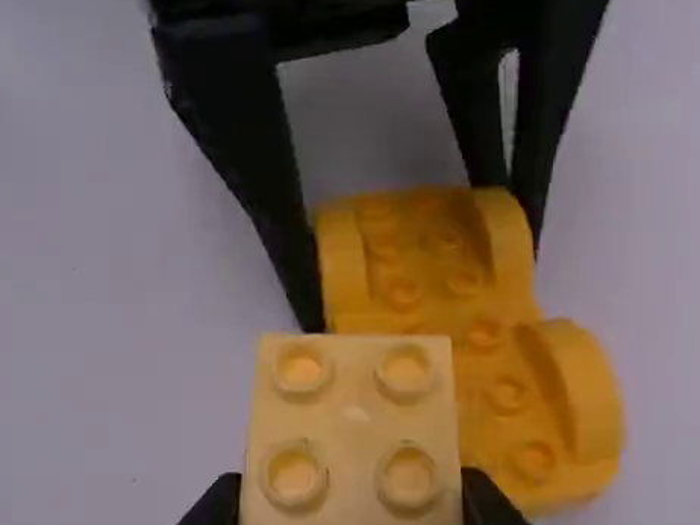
viewer distance to the spot at column 140, row 186:
20.5 centimeters
the spot at column 606, row 130 camera range:
20.7 centimeters
distance camera to the spot at column 179, row 70:
11.6 centimeters
